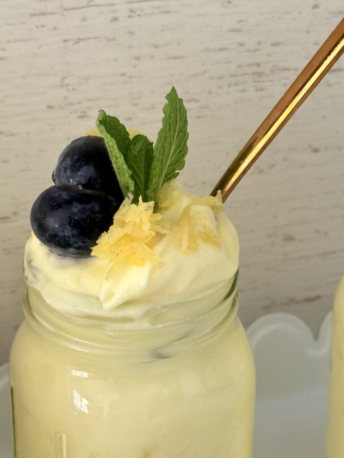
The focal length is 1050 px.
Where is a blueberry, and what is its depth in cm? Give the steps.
Location: (71, 218)
Opposite edges: (31, 225), (117, 209)
Apparent size = √((117 − 31)² + (225 − 209)²) = 87 px
Physical size ≈ 2.0 cm
Distance = focal length × physical size ÷ apparent size = 1050 × 2.0 ÷ 87 = 24.1 cm
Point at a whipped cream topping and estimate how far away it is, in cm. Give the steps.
Location: (148, 281)
Opposite edges: (42, 295), (236, 246)
Apparent size = √((236 − 42)² + (295 − 246)²) = 200 px
Physical size ≈ 4.7 cm
Distance = focal length × physical size ÷ apparent size = 1050 × 4.7 ÷ 200 = 24.7 cm
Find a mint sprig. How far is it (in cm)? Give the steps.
Location: (142, 154)
Opposite edges: (119, 185), (183, 103)
Apparent size = √((183 − 119)² + (185 − 103)²) = 104 px
Physical size ≈ 2.5 cm
Distance = focal length × physical size ÷ apparent size = 1050 × 2.5 ÷ 104 = 25.2 cm
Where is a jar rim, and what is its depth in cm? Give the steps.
Location: (126, 337)
Opposite edges: (30, 324), (235, 315)
Apparent size = √((235 − 30)² + (324 − 315)²) = 205 px
Physical size ≈ 4.9 cm
Distance = focal length × physical size ÷ apparent size = 1050 × 4.9 ÷ 205 = 25.1 cm
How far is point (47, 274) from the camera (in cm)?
24.9
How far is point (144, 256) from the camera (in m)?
0.24
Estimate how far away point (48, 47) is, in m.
0.31
